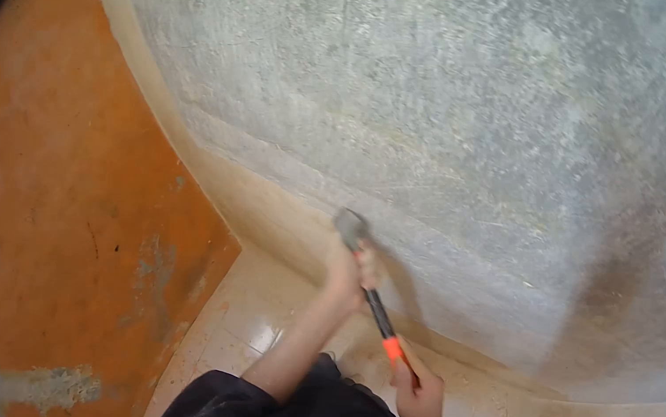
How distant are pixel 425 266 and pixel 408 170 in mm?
219

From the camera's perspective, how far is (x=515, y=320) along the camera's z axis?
388mm

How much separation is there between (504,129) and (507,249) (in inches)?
6.23

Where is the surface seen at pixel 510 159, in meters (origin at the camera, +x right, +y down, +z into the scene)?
(0.132, -0.039, 0.170)

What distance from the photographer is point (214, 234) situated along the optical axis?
1.214 m

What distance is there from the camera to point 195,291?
1.245 m

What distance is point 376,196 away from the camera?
32.3cm

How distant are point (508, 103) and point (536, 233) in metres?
0.140

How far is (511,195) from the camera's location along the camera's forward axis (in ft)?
0.637

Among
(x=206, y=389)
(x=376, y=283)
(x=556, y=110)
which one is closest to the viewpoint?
(x=556, y=110)

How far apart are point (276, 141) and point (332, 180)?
0.311 feet

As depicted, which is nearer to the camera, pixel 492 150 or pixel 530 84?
pixel 530 84

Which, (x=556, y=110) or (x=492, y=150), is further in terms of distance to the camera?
(x=492, y=150)

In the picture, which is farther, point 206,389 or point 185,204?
point 185,204

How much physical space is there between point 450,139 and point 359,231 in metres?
0.228

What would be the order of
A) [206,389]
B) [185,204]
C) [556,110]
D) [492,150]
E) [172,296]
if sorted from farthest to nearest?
[172,296] → [185,204] → [206,389] → [492,150] → [556,110]

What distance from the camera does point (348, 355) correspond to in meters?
1.293

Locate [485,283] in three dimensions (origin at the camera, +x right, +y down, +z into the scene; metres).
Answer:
(0.223, 0.109, 0.342)

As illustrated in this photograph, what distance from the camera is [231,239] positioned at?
4.508 ft

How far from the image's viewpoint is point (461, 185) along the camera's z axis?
0.745ft

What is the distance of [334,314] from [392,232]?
5.57 inches

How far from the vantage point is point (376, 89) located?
0.199 m

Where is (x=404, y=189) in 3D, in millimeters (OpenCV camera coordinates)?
(76, -21, 283)
